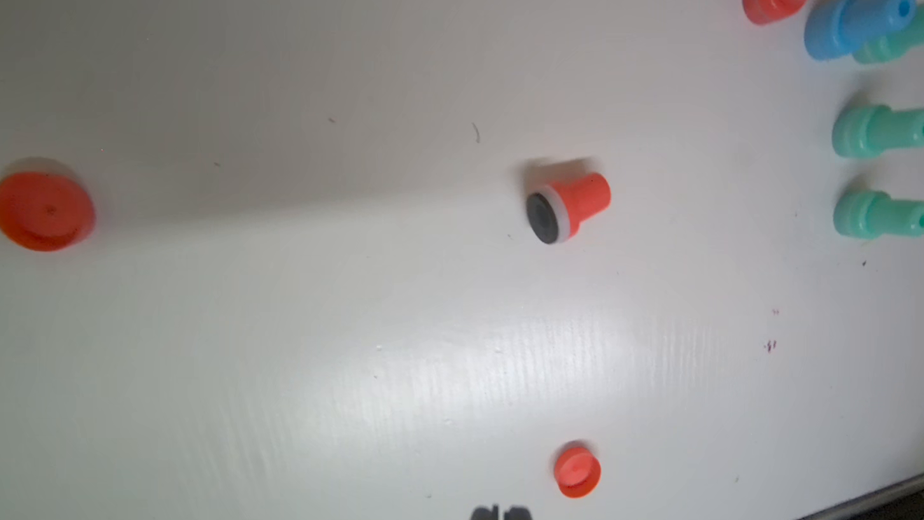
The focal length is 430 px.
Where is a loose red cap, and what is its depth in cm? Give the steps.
Pixel: (578, 471)
Edges: (557, 484), (596, 458)
Apparent span = √((596 - 557)² + (484 - 458)²) = 47 px
Actual span ≈ 2.6 cm
Distance = focal length × actual span / apparent span = 430 × 2.6 / 47 = 23.8 cm
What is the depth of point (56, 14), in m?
0.146
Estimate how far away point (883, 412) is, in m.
0.307
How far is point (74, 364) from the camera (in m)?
0.171
